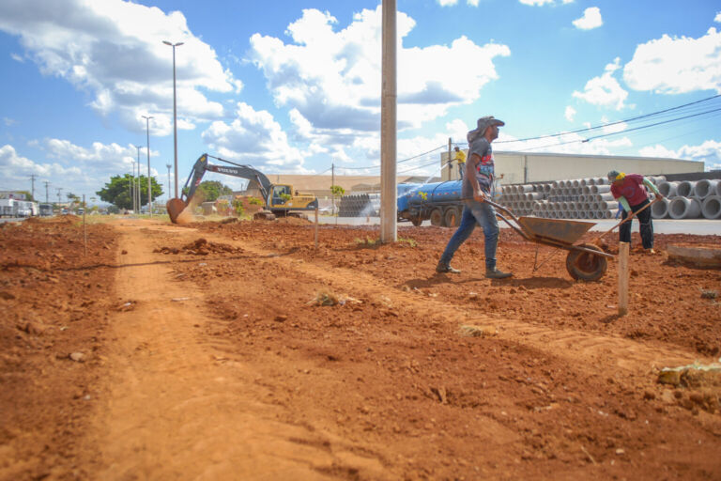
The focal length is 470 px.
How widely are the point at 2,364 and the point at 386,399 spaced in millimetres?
2633

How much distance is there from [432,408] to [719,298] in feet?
14.1

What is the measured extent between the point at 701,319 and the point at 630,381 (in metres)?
1.93

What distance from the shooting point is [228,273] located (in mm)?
7020

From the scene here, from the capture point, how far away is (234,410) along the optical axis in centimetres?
258

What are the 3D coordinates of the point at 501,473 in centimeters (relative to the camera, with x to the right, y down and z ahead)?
(64, 106, 212)

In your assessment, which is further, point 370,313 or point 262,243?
point 262,243

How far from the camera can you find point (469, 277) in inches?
262

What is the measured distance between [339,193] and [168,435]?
5968cm

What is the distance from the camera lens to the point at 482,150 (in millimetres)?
6309

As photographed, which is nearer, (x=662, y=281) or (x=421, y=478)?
(x=421, y=478)

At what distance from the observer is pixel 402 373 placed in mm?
3129

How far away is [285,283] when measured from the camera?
247 inches

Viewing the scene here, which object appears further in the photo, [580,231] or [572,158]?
[572,158]

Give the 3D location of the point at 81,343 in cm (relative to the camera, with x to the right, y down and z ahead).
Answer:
(-221, 81, 369)

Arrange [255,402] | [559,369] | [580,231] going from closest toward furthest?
[255,402], [559,369], [580,231]

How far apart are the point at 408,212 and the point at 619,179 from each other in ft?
51.1

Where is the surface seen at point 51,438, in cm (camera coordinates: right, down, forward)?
(-153, 98, 230)

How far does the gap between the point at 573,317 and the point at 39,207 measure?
80.6 metres

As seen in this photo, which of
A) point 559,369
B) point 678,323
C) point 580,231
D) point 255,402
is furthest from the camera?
point 580,231

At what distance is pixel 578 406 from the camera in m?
2.73

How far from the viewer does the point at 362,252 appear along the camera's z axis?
9.48 m

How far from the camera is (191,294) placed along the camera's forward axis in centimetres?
568
